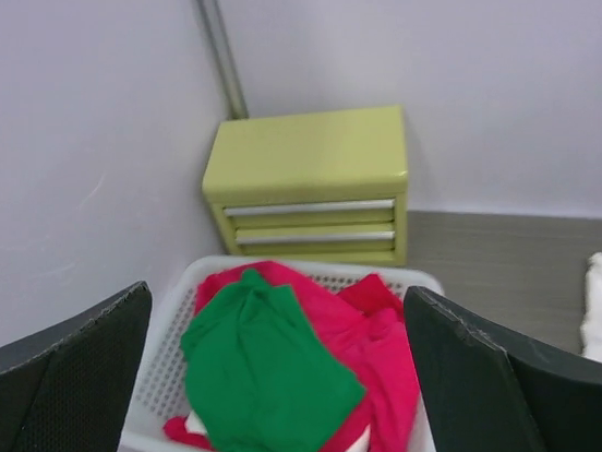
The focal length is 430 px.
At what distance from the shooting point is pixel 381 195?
22.35 inches

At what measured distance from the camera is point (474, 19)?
0.54m

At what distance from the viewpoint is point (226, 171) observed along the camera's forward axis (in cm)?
59.4

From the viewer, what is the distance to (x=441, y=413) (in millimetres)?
115

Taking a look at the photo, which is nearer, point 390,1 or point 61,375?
point 61,375

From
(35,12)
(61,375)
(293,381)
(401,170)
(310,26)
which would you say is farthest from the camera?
(310,26)

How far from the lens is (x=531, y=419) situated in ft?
0.24

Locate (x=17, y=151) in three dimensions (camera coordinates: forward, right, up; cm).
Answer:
(35.2, -23.7, 6.3)

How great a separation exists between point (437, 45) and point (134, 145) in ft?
1.33

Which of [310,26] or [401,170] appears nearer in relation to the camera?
[401,170]

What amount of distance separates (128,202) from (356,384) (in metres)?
0.32

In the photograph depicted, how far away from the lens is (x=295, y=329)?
482 mm

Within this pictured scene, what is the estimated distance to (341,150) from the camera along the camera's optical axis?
0.58 meters

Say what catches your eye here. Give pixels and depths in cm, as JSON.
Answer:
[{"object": "green shirt", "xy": [263, 382], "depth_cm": 46.1}, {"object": "basket", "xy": [160, 387], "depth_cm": 52.2}]

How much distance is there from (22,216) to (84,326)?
322 mm

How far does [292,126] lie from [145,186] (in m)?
0.23

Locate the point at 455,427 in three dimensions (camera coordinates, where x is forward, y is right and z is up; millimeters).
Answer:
(106, 39, -51)

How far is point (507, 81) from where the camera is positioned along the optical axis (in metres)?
0.58
